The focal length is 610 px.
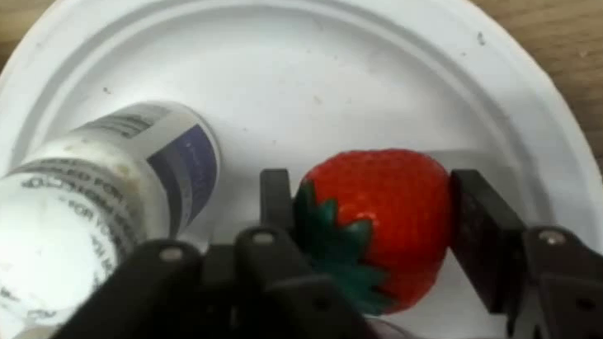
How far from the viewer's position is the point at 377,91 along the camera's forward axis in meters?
0.20

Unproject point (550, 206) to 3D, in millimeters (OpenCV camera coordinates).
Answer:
(74, 11, 187)

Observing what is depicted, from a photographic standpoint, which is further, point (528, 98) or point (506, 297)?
point (528, 98)

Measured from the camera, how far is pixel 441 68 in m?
0.18

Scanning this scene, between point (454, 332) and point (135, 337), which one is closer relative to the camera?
point (135, 337)

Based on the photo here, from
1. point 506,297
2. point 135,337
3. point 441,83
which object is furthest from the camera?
point 441,83

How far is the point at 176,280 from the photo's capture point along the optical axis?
0.11 metres

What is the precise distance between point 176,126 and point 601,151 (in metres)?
0.14

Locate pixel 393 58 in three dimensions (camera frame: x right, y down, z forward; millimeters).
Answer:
(29, -35, 191)

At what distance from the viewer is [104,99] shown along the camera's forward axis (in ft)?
0.70

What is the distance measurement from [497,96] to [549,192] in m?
0.03

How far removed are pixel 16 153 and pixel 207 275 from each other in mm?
125

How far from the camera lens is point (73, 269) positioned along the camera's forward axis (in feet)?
0.46

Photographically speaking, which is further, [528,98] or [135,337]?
[528,98]

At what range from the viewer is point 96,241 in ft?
0.46

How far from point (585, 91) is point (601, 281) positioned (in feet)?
0.34

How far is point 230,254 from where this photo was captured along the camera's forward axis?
12.8 cm

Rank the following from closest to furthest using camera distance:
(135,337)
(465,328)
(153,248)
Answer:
(135,337), (153,248), (465,328)

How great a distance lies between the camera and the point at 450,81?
18.4 cm

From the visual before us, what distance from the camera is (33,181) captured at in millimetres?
137

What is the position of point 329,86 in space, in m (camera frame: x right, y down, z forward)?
(0.009, -0.028, 0.203)

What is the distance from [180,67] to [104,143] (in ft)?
0.20

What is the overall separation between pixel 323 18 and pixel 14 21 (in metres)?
0.12
